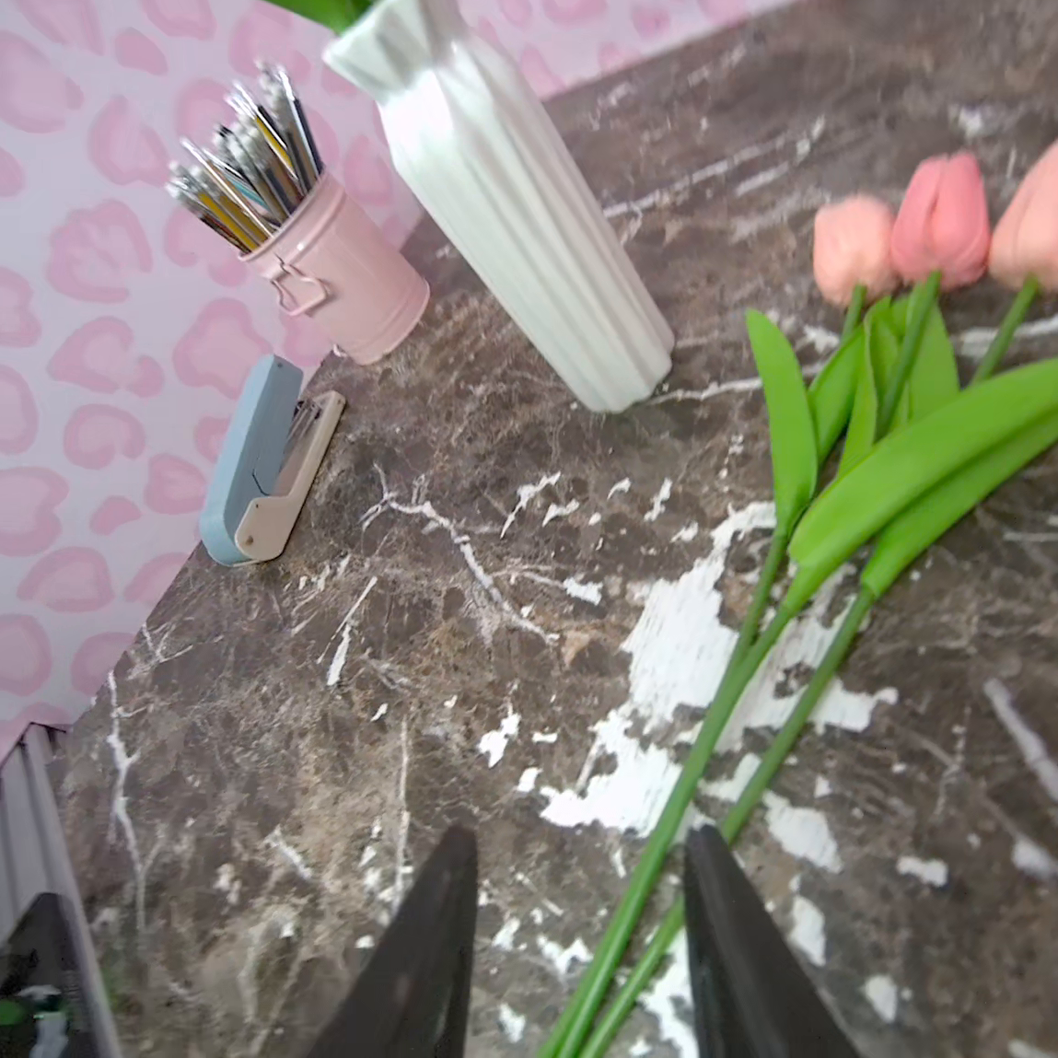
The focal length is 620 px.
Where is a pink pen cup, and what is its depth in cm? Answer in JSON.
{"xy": [344, 281], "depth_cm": 47.2}
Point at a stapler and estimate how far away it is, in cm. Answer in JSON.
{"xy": [277, 438], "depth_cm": 46.0}
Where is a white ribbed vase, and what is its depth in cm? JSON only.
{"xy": [480, 154], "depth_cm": 22.2}
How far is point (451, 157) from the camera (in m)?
0.22
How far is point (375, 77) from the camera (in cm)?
21.2
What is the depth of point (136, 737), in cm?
43.1
